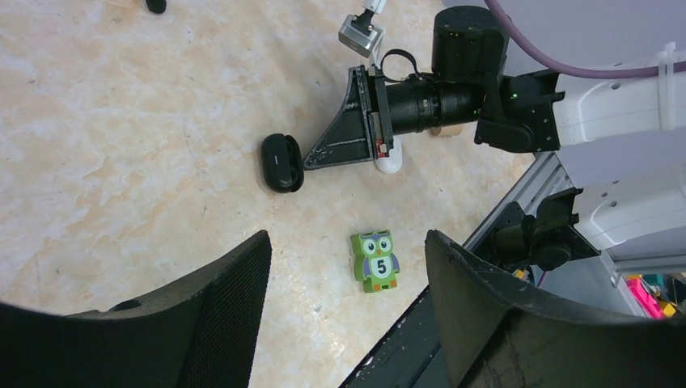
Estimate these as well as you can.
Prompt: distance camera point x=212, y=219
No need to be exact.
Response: 345 mm.

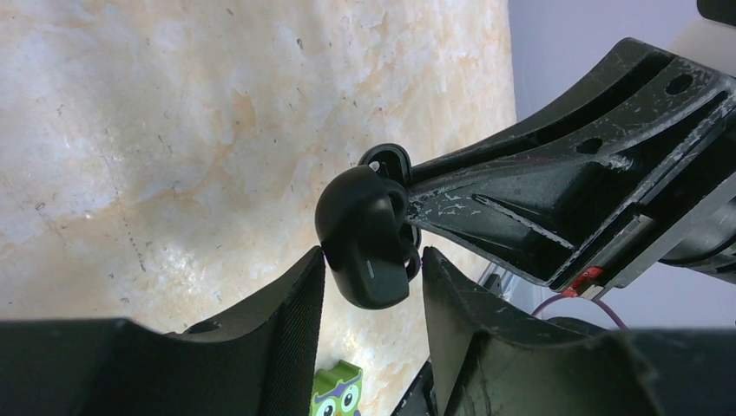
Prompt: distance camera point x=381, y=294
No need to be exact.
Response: 150 mm.

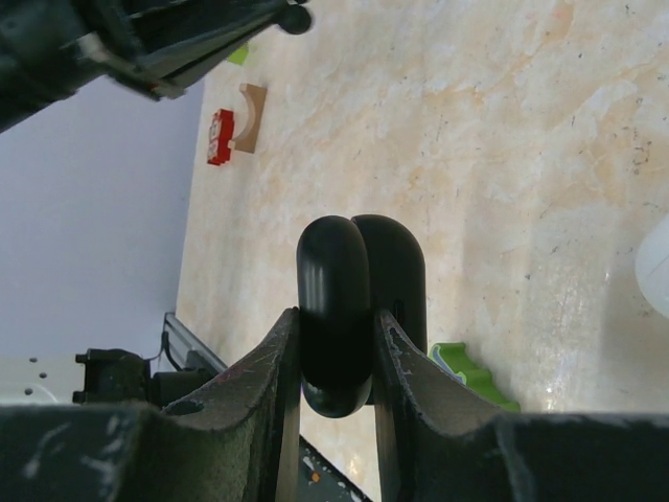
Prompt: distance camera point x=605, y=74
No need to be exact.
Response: 185 mm.

